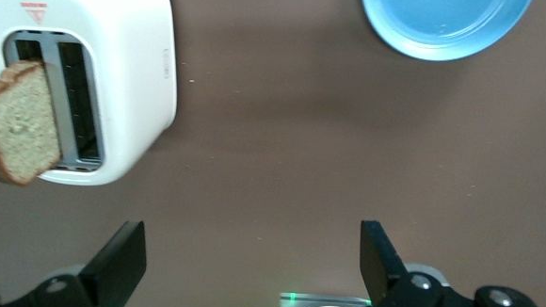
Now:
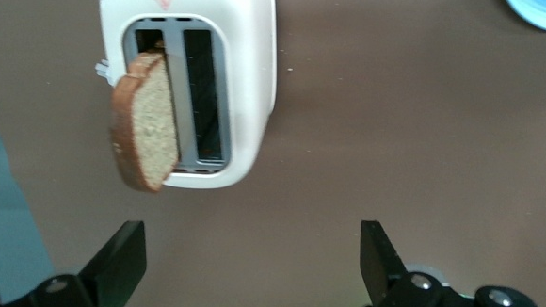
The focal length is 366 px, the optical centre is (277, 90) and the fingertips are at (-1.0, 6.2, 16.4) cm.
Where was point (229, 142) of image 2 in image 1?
[102, 143]
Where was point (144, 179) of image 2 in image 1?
[6, 172]
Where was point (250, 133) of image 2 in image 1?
[123, 136]
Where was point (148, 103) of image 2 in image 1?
[16, 105]
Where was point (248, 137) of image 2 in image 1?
[121, 139]
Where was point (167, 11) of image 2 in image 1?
[40, 25]
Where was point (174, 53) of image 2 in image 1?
[51, 62]
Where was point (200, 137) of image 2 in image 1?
[83, 138]
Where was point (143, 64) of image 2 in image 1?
[14, 70]
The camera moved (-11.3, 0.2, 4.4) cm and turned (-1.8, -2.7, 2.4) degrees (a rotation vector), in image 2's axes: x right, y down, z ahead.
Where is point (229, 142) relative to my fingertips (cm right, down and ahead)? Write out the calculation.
Same point in image 1: (102, 143)
Lens distortion: small
With the camera's turn undone = (102, 143) rotated by (1.8, 2.7, -2.4) degrees = (125, 137)
Shift in x = 125 − 229 = -104 px
Pixels from centre = 125 − 277 = -152 px
Depth = (focal length × move right − pixels from centre × move ahead) ÷ shift = (366 × (-11.3) − (-152) × 4.4) ÷ (-104) = (-4135.8 − (-668.8)) ÷ (-104) = -3467 ÷ (-104) = 33.3 cm
Right of the camera = (x − centre x) × depth ÷ focal length = (229 − 277) × 33.3 ÷ 366 = -4.4 cm
Down from the camera = (y − centre y) × depth ÷ focal length = (142 − 90) × 33.3 ÷ 366 = 4.7 cm
Offset = (right, down, depth) − fingertips = (-4.4, 4.7, 33.3) − (-1.0, 6.2, 16.4) = (-3.4, -1.5, 16.9) cm
Between the fingers? no
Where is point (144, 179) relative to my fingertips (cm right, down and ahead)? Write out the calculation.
Same point in image 1: (6, 172)
Lens distortion: small
With the camera's turn undone = (6, 172) rotated by (1.8, 2.7, -2.4) degrees = (37, 168)
Shift in x = 37 − 144 = -107 px
Pixels from centre = 37 − 277 = -240 px
Depth = (focal length × move right − pixels from centre × move ahead) ÷ shift = (366 × (-11.3) − (-240) × 4.4) ÷ (-107) = (-4135.8 − (-1056)) ÷ (-107) = -3079.8 ÷ (-107) = 28.8 cm
Right of the camera = (x − centre x) × depth ÷ focal length = (144 − 277) × 28.8 ÷ 366 = -10.5 cm
Down from the camera = (y − centre y) × depth ÷ focal length = (179 − 90) × 28.8 ÷ 366 = 7.0 cm
Offset = (right, down, depth) − fingertips = (-10.5, 7.0, 28.8) − (-1.0, 6.2, 16.4) = (-9.5, 0.8, 12.4) cm
Between the fingers? no
